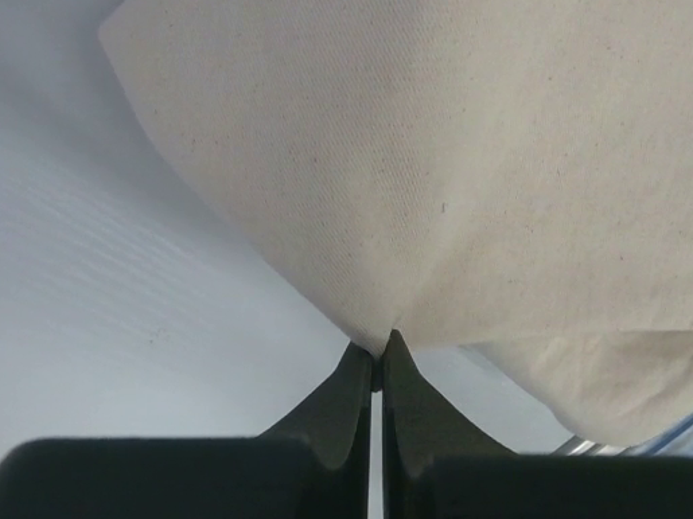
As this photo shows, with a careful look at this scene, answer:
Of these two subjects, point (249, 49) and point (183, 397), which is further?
point (183, 397)

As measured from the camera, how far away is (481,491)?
31mm

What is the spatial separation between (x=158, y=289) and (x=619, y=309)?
0.168 m

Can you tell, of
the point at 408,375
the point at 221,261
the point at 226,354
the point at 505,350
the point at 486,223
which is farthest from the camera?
the point at 226,354

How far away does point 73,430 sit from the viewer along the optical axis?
9.08 inches

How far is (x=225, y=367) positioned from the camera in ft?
0.757

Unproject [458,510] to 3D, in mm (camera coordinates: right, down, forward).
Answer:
(7, 15, 30)

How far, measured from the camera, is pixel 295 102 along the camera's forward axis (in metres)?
0.133

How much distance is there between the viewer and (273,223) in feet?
0.471

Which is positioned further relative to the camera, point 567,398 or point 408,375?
point 567,398

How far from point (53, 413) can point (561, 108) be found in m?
0.226

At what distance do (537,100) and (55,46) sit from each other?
0.138 m

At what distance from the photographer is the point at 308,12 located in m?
0.126

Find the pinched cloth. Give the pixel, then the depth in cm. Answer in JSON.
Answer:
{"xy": [481, 157], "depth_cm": 14.3}

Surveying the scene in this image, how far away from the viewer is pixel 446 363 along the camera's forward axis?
259mm

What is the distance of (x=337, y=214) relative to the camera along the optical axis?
140 mm

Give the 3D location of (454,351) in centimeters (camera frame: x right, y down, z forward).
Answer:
(5.3, 4.5, 25.6)

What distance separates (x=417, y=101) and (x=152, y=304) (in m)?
0.133
